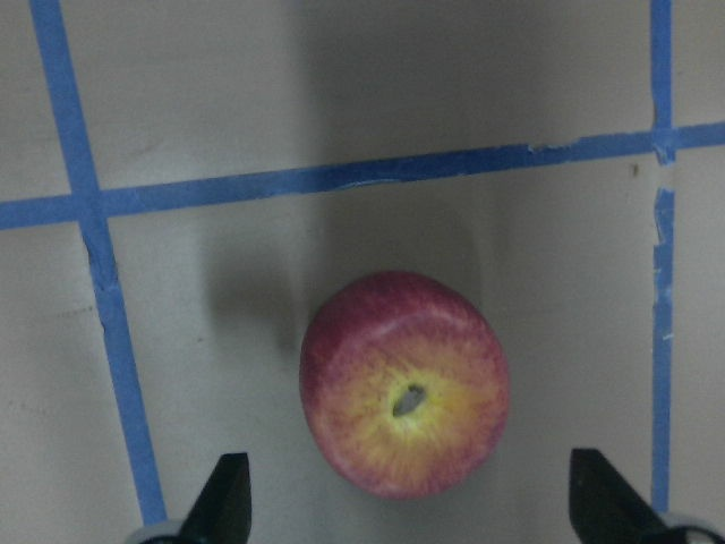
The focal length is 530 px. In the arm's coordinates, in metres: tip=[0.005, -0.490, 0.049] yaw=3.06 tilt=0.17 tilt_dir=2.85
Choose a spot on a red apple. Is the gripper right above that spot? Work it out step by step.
Red apple: at (403, 384)
Going straight down, the gripper lands at: (399, 447)
Gap right in the image ≈ 0.002 m
Gap up in the image ≈ 0.020 m
Image right, in the arm's axes = (cos(yaw), sin(yaw)) = (cos(3.06), sin(3.06)) = (-0.997, 0.082)
Image up, in the arm's axes = (-sin(yaw), cos(yaw)) = (-0.082, -0.997)
Move = gap right × image right + gap up × image up = 0.002 × (-0.997, 0.082) + 0.020 × (-0.082, -0.997) = (-0.004, -0.020) m
Target = tip + move = (0.005, -0.490) + (-0.004, -0.020) = (0.001, -0.510) m
Distance to move = √((-0.004)² + (-0.020)²) = 0.02040 m
Lined up (within 0.02 m)? 0.02040 ≥ 0.02, so no
